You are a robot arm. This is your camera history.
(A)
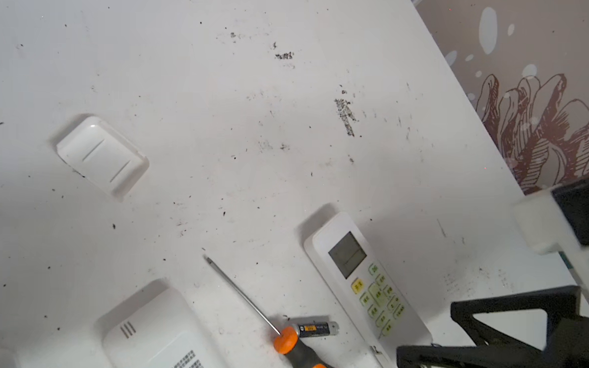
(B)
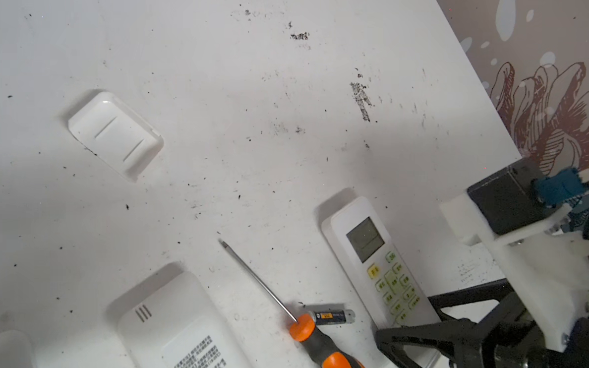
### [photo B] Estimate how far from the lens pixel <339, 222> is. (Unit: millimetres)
281

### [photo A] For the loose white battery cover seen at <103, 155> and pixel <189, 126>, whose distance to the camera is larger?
pixel <189, 126>

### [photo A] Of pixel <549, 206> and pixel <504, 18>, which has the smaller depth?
pixel <549, 206>

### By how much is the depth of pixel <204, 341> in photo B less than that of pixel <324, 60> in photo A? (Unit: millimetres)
241

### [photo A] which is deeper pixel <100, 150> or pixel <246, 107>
pixel <246, 107>

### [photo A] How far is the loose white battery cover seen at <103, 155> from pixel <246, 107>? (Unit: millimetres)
144

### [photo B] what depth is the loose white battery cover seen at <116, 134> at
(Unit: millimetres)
210

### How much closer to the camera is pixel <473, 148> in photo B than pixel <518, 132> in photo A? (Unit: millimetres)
131

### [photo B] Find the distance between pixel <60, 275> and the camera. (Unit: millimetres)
162

